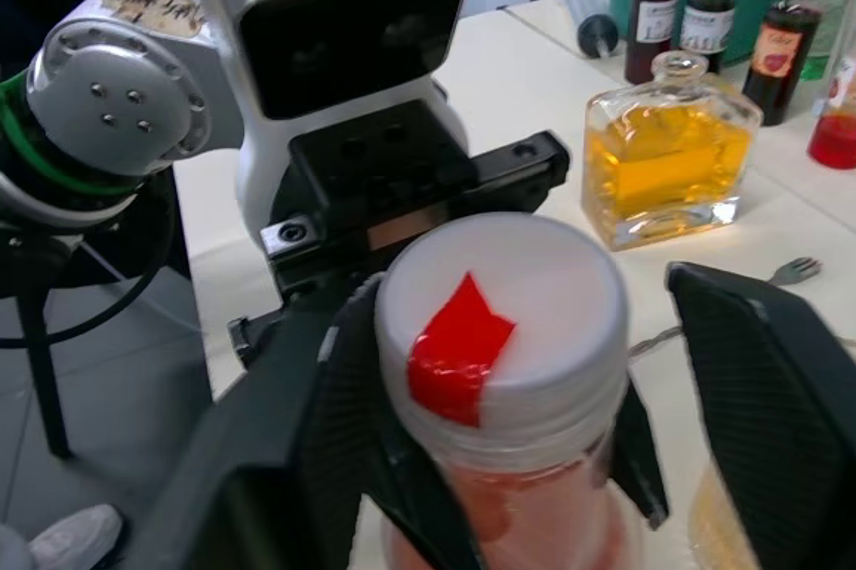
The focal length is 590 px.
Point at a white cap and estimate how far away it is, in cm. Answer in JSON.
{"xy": [554, 388], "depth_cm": 8.0}
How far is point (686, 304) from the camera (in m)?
0.091
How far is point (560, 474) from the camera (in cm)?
9.4
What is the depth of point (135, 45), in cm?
18.6
